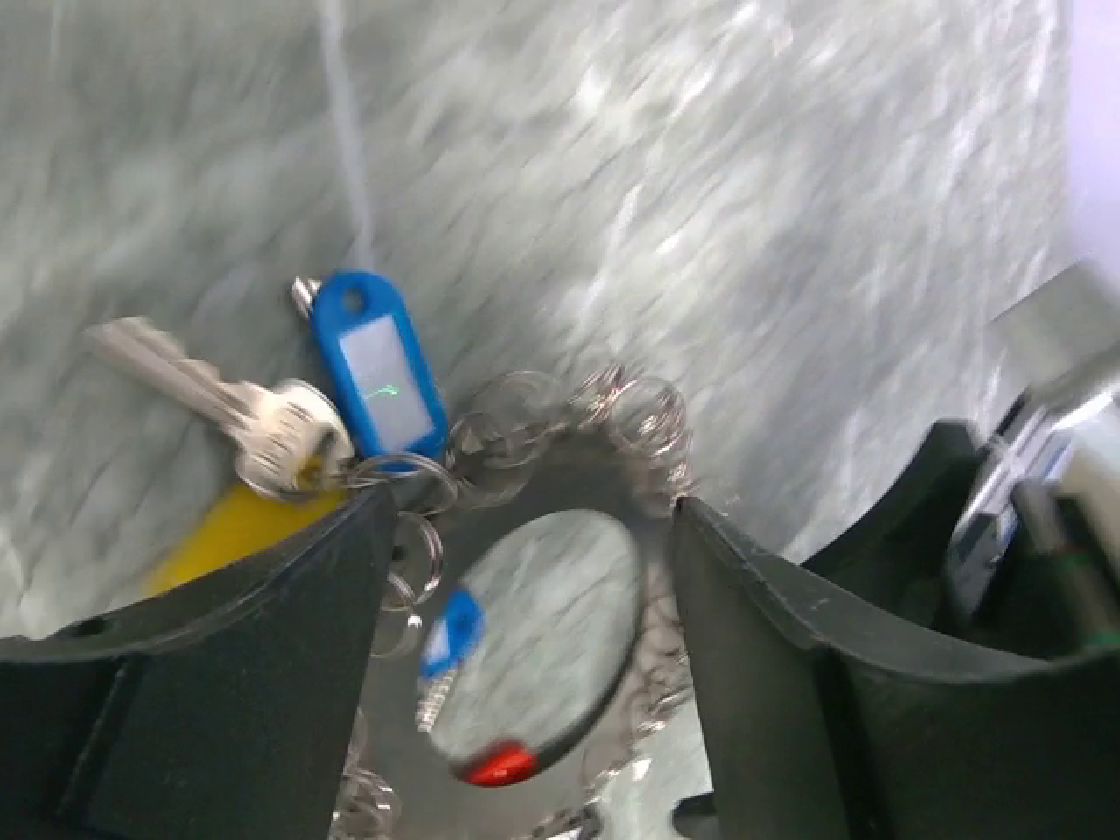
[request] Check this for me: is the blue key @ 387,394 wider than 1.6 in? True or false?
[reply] False
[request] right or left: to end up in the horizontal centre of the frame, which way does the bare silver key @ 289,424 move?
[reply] Right
